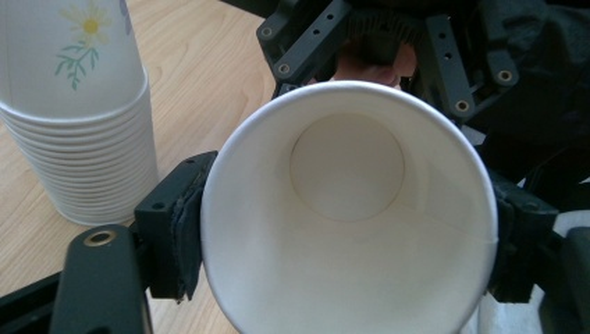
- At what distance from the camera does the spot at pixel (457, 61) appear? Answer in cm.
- 9.8 centimeters.
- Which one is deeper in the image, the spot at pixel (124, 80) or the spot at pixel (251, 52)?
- The spot at pixel (251, 52).
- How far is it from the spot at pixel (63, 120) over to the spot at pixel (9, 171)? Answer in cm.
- 12.9 centimeters.
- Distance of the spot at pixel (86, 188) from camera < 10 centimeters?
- No.
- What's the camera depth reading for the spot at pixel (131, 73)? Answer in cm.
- 15.7 centimeters.
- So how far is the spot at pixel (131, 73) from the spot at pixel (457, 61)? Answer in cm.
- 15.1 centimeters.
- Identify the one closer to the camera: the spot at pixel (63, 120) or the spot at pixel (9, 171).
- The spot at pixel (63, 120).
